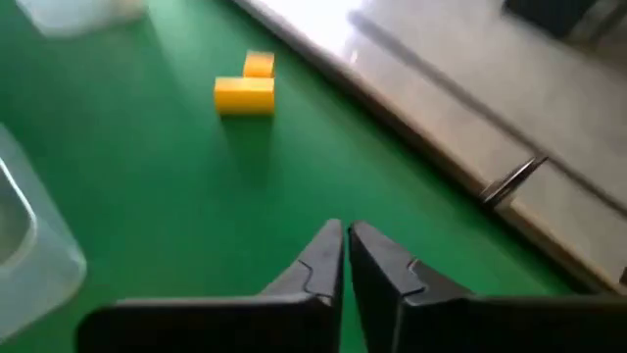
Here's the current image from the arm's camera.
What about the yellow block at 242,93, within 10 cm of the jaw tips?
no

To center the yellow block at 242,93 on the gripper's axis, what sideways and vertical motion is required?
left: 8.9 cm; up: 2.3 cm

